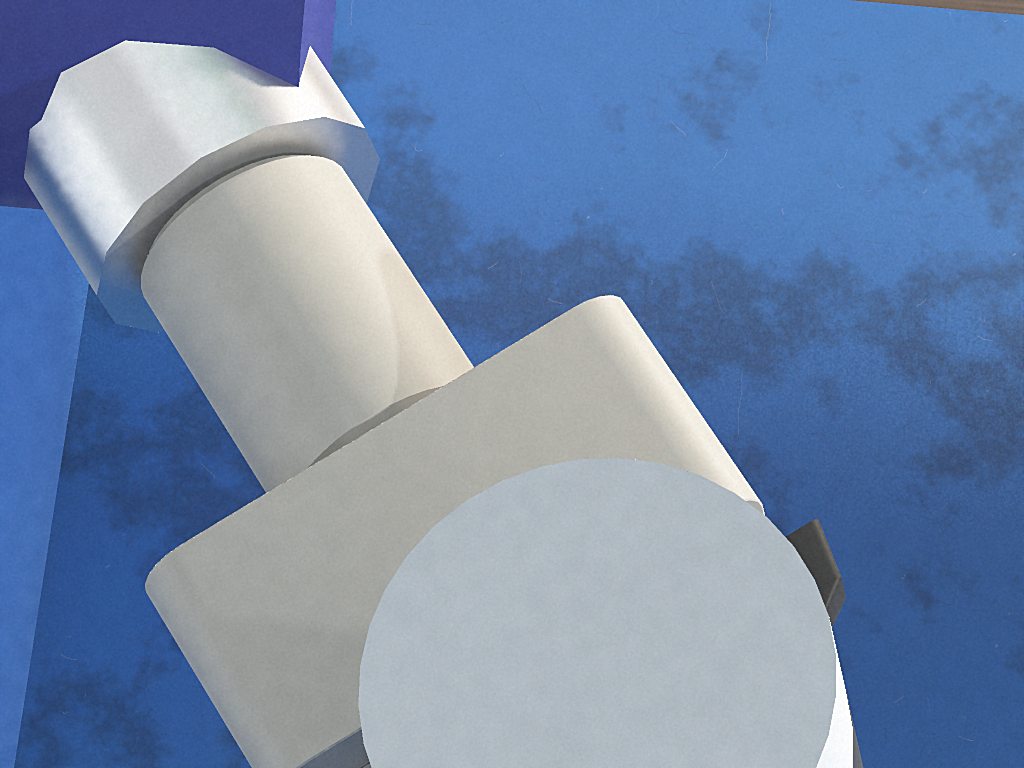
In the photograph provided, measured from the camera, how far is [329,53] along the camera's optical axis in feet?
3.551

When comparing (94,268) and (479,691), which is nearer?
(479,691)

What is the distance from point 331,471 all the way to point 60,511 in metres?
1.064

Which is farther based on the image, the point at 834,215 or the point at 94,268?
the point at 834,215

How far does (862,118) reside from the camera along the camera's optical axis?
82.87 inches

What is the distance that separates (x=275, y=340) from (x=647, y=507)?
19.0cm

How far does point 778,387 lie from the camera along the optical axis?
203.8 cm

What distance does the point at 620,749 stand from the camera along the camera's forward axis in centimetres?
78.3

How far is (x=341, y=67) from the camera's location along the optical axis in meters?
2.114

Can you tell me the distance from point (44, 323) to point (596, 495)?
1.137 meters

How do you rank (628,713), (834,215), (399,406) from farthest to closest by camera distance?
1. (834,215)
2. (399,406)
3. (628,713)

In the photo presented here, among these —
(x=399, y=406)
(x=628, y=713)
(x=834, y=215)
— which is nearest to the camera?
(x=628, y=713)

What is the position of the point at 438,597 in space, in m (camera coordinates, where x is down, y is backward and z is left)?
(0.039, -0.801, 0.014)

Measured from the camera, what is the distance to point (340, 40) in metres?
2.121

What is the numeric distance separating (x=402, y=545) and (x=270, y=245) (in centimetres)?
8.1

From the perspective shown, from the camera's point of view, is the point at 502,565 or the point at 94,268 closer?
the point at 502,565

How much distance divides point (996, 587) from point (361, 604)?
1.084 metres

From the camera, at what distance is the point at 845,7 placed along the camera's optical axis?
2133 millimetres

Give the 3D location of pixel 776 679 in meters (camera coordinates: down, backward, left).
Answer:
(0.054, -0.784, -0.048)

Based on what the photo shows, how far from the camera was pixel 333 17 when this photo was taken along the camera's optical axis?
108.6 centimetres

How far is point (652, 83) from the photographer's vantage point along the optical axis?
2.112 metres

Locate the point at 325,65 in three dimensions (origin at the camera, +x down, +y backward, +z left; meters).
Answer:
(-0.079, -1.072, 0.046)

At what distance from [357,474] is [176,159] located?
8.7 centimetres
